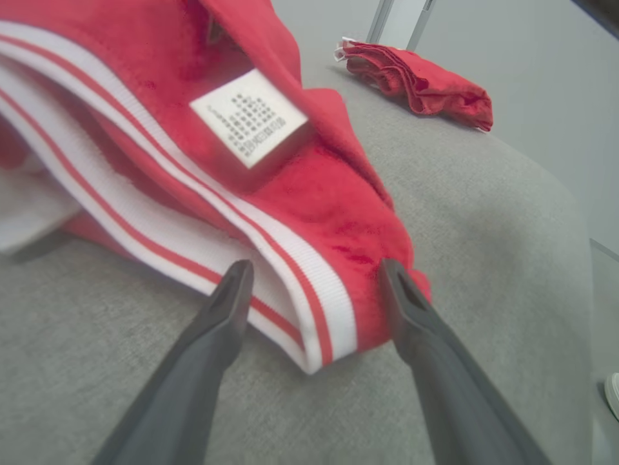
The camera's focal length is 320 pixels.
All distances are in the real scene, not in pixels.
<question>So how far is the spot at pixel (x=102, y=309) from the spot at pixel (x=351, y=61)? A rough figure will do.</question>
<answer>They're about 38 cm apart.</answer>
<question>Which is the more faraway one, the spot at pixel (x=102, y=309) or the spot at pixel (x=485, y=173)?</question>
<answer>It's the spot at pixel (x=485, y=173).</answer>
<question>Determine the distance from the spot at pixel (x=267, y=375) to the spot at pixel (x=118, y=345). A rough figure will do.</question>
<answer>That's roughly 5 cm.</answer>
<question>How far from the camera would you say the spot at pixel (x=267, y=375) is? A rough figure will do.</question>
<answer>Maybe 11 cm.</answer>
